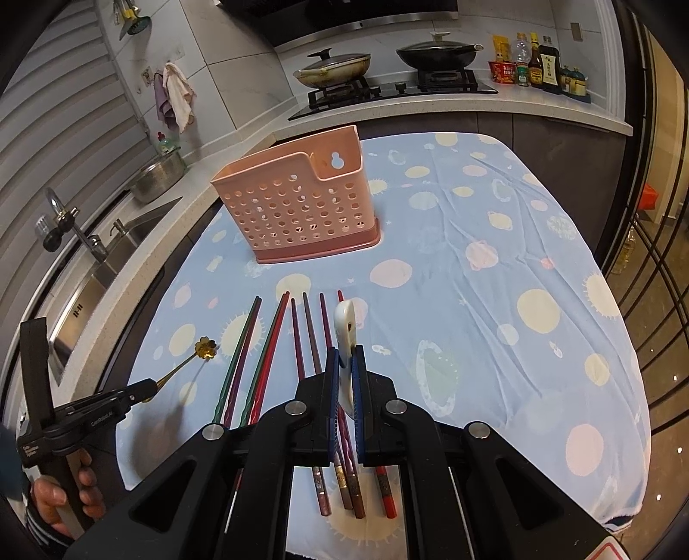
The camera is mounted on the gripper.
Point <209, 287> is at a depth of 382 millimetres.
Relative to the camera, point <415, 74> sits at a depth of 920 millimetres.
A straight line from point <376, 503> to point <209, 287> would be 370 millimetres long.
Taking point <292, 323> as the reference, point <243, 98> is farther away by 502 millimetres.
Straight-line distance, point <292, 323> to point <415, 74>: 1282 millimetres.
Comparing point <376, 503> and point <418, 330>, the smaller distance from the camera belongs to point <376, 503>.
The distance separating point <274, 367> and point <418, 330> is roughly 150 millimetres.
